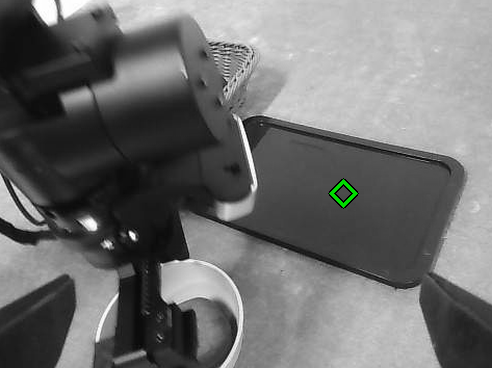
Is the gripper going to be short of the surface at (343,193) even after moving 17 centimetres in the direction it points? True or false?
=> true
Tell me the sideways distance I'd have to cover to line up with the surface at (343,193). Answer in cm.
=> right: 10.0 centimetres
